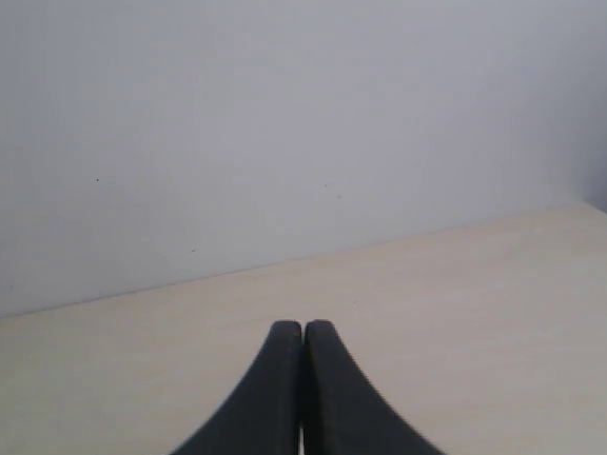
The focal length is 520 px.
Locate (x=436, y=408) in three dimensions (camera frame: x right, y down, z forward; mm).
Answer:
(109, 148, 433)

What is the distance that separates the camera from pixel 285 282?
0.704 metres

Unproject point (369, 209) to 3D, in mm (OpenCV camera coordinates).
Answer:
(94, -27, 744)

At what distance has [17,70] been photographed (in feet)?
2.131

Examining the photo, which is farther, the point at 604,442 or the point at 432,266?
the point at 432,266

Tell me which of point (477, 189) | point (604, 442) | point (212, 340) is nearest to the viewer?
point (604, 442)

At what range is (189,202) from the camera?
28.84 inches

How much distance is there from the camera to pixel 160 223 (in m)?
0.744

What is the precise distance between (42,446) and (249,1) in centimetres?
52.4

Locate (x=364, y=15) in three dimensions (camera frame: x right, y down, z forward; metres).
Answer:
(0.074, -0.259, 0.631)

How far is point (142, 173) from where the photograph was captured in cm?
71.2

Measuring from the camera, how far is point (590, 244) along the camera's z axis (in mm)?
633

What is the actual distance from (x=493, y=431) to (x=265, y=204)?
435 millimetres

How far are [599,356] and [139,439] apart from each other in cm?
40.7

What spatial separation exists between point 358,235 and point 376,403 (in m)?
0.682

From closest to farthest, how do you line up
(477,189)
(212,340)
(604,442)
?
(604,442)
(212,340)
(477,189)

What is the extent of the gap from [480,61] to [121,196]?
1.674 ft

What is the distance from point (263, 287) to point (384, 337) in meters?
0.215

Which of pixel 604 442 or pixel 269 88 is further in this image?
pixel 269 88

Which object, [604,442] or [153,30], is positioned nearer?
[604,442]

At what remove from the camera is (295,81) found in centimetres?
66.7

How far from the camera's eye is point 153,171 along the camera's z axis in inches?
28.00

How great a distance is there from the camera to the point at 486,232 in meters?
0.720
